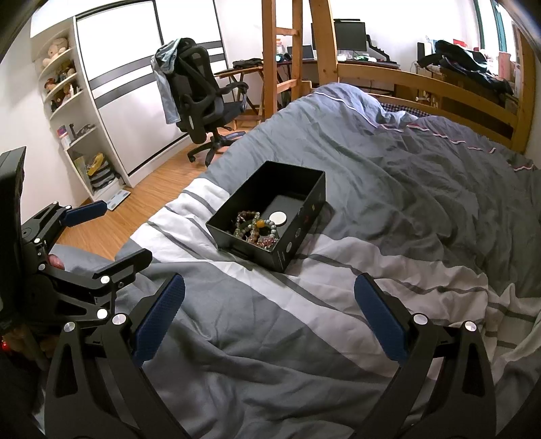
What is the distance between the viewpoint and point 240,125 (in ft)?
7.364

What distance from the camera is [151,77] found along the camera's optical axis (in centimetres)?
148.2

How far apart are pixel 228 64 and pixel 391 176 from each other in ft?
9.201

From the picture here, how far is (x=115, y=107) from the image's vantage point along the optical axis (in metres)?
1.295

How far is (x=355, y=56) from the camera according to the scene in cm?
135.3

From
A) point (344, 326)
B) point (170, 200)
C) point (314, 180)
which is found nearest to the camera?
point (344, 326)

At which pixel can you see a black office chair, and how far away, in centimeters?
(203, 98), 128.7 centimeters

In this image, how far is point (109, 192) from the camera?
162.9 cm

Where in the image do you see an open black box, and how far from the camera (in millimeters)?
(297,242), 308 millimeters

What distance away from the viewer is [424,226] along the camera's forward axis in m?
0.297

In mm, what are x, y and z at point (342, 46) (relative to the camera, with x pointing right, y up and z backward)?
(655, 1573, -1345)

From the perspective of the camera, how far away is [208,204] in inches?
14.55

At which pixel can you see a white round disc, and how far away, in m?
(278, 216), 0.365 m

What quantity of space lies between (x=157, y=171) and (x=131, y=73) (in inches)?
42.34

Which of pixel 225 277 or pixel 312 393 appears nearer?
pixel 312 393

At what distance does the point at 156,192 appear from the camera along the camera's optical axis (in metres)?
1.535

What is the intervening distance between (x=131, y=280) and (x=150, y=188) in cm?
180.5

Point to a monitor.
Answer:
(349,37)

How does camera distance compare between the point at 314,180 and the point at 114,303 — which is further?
the point at 314,180

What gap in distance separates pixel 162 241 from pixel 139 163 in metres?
1.925

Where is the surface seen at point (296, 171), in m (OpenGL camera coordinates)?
(0.045, 0.082, -0.362)
